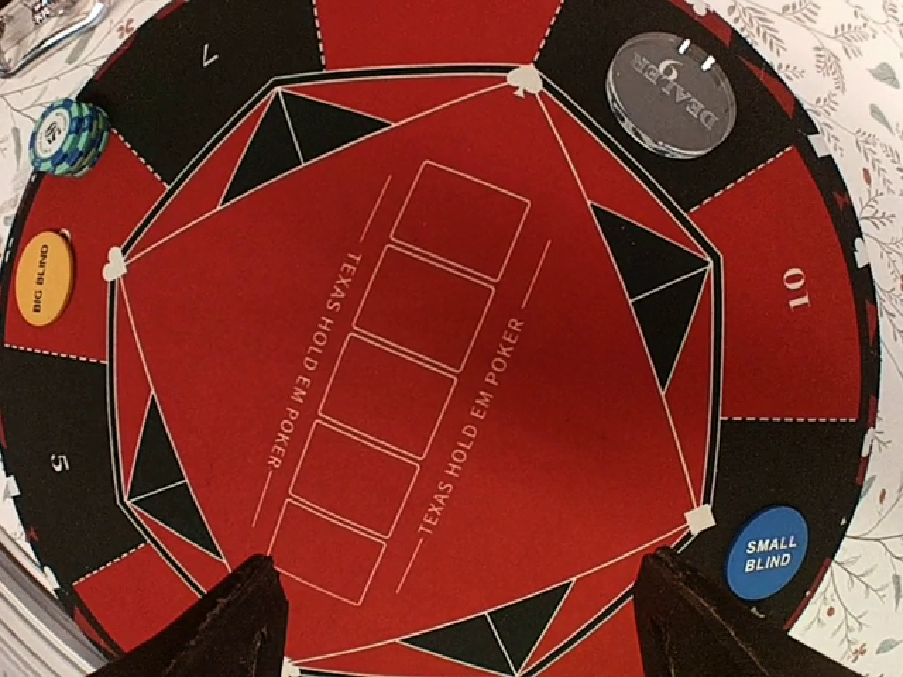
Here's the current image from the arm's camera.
the dealer disc @ x=672, y=95 L/R: right
lateral move to align with the orange disc @ x=47, y=278 (cm; count right as positive): -21
tool-frame move to the blue disc @ x=768, y=554 (cm; positive means right and up and forward): 15, -8, 5
up/down move to align with the orange disc @ x=47, y=278 (tool frame) (cm; count up as positive): 4
